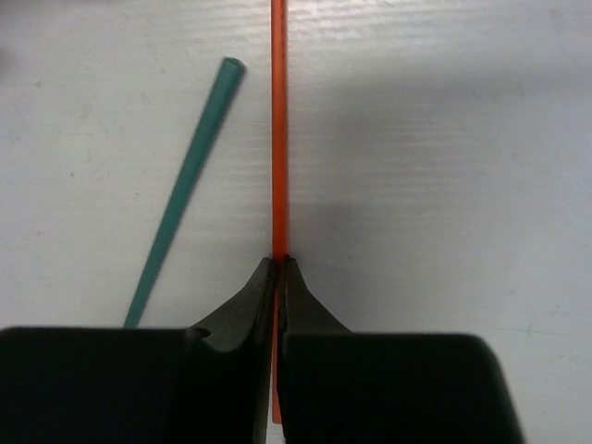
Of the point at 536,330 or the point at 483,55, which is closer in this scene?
the point at 483,55

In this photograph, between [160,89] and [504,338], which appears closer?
[160,89]

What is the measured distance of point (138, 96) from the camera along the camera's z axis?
0.427 feet

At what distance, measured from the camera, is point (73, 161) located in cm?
14.4

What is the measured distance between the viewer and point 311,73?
120mm

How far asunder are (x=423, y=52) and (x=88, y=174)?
13.2 cm

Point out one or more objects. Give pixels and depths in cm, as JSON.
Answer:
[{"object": "teal chopstick", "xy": [185, 177], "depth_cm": 13.9}, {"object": "orange chopstick", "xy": [279, 121], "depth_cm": 12.6}]

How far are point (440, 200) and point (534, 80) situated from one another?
0.153 ft

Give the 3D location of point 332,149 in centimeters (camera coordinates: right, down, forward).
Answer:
(1.3, -2.8, 12.9)

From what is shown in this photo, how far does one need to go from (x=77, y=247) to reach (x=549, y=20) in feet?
0.634

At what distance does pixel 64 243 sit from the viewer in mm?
160

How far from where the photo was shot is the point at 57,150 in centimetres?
14.2

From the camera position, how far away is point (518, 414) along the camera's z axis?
0.165 meters

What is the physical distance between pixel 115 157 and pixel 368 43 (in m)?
0.102

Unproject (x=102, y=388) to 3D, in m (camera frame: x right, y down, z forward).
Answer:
(-0.017, 0.014, 0.031)

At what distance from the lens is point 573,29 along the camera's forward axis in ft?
0.347

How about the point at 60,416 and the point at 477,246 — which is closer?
the point at 60,416

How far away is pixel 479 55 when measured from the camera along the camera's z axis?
0.111 m
